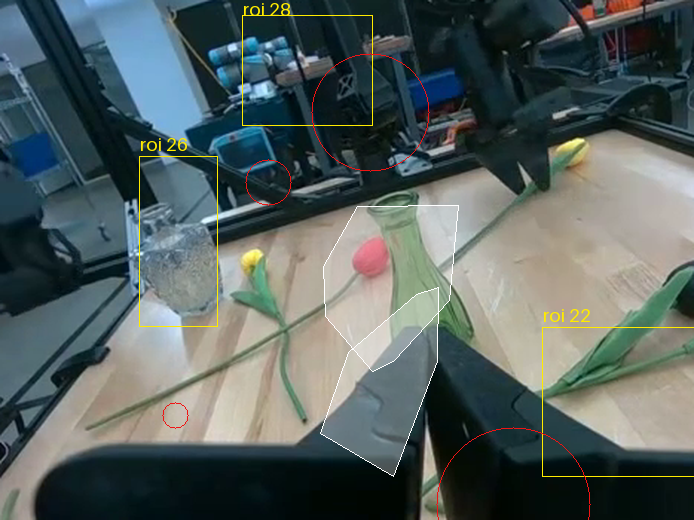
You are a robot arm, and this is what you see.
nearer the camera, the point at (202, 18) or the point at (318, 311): the point at (318, 311)
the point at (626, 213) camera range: 46.0 cm
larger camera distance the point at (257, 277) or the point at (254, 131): the point at (254, 131)
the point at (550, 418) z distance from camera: 6.2 cm
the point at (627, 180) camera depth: 52.2 cm
